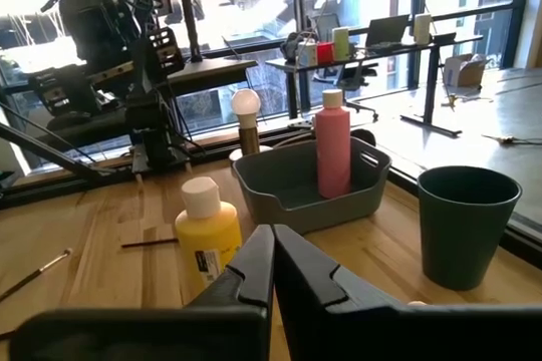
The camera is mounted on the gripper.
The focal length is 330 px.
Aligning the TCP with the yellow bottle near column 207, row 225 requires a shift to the left.
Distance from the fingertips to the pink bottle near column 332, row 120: 382 mm.
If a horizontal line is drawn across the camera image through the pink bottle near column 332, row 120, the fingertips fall below it.
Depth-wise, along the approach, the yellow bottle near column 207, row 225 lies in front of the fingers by 118 mm.
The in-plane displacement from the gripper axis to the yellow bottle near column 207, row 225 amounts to 40 mm to the left and 60 mm down.
